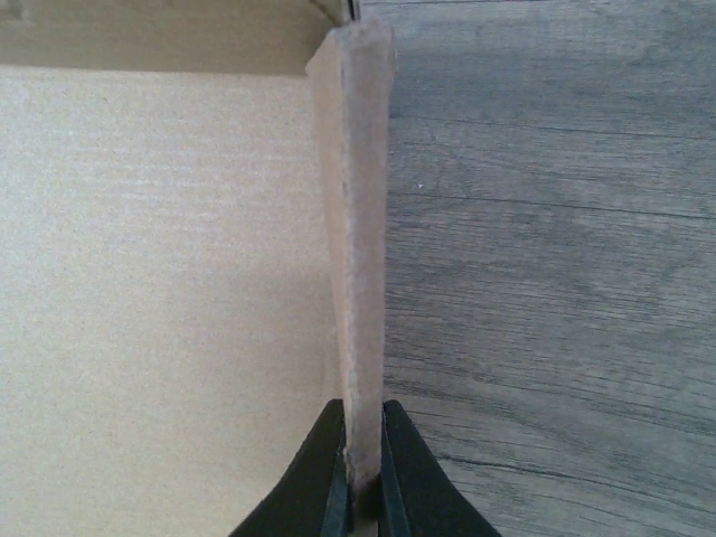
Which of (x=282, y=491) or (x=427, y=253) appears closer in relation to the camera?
(x=282, y=491)

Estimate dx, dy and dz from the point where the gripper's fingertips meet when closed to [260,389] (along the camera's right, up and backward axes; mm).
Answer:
(-33, -5, -47)

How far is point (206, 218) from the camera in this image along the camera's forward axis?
140 mm

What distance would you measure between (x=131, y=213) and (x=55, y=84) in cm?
4.9

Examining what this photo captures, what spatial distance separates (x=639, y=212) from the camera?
187 mm

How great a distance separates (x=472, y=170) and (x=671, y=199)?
0.279ft

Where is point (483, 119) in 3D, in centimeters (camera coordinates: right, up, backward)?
(6.2, 7.3, -21.2)

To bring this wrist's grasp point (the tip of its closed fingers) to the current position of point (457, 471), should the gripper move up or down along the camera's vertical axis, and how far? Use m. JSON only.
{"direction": "down", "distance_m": 0.043}

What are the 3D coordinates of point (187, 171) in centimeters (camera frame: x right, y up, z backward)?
(-5.4, 3.1, -14.0)

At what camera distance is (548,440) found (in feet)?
0.541

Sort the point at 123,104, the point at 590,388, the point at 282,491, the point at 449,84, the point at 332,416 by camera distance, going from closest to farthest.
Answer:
the point at 282,491 < the point at 332,416 < the point at 123,104 < the point at 590,388 < the point at 449,84

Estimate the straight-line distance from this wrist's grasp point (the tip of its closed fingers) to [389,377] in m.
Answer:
0.087

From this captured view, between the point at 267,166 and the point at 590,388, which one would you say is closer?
the point at 267,166

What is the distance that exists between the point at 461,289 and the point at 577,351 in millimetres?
52

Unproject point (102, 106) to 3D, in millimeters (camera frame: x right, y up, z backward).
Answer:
(-82, 52, -140)

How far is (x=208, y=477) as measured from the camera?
0.147 meters

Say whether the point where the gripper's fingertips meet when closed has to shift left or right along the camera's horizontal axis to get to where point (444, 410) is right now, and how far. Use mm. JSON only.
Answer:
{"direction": "right", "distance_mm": 34}

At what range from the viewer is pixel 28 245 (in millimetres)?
147

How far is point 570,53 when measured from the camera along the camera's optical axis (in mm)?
217

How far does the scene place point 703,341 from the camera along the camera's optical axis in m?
0.168

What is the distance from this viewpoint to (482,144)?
0.682 ft

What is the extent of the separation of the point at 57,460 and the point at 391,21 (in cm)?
25.6

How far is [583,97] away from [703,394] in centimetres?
13.9

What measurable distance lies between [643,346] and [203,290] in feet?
0.549

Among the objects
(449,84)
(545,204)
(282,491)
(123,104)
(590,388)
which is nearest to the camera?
(282,491)

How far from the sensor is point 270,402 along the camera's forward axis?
5.61 inches

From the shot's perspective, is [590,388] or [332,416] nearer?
[332,416]
